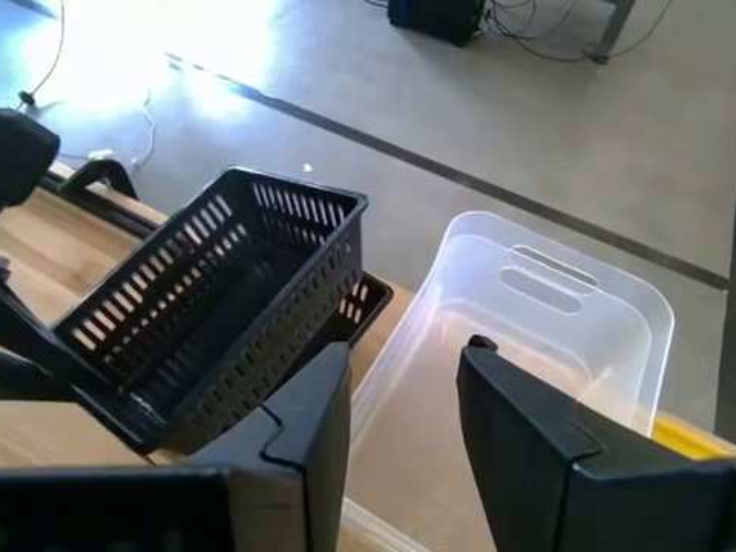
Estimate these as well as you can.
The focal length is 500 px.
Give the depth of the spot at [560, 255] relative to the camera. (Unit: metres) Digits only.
0.34

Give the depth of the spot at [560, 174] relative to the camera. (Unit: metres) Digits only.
2.12

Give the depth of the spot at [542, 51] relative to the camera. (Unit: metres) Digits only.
2.76

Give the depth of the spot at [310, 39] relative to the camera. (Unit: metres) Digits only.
2.62

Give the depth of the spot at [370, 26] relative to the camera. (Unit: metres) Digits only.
2.76

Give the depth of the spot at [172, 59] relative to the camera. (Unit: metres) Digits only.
2.40

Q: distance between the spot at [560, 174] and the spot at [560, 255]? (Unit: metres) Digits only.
1.95

